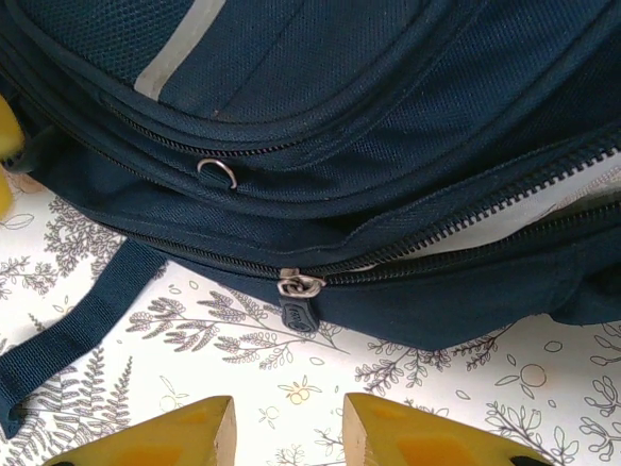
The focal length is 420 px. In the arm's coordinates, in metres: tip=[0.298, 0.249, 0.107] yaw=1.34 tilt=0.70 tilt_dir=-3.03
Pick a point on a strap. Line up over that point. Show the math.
Strap: pixel (27, 366)
Where the gripper would land: (344, 379)
Offset right in the image ~ -0.160 m
Offset up in the image ~ 0.005 m
Image right, in the arm's axes = (cos(yaw), sin(yaw)) = (cos(1.34), sin(1.34)) = (0.229, 0.973)
Image up, in the arm's axes = (-sin(yaw), cos(yaw)) = (-0.973, 0.229)
Move = offset right * image right + offset up * image up = -0.160 * (0.229, 0.973) + 0.005 * (-0.973, 0.229) = (-0.042, -0.155) m
Target = tip + move = (0.298, 0.249) + (-0.042, -0.155) = (0.256, 0.094) m
Length of the move = sqrt((-0.042)**2 + (-0.155)**2) = 0.161 m
Lined up to begin with (within 0.02 m)? 0.161 >= 0.02, so no
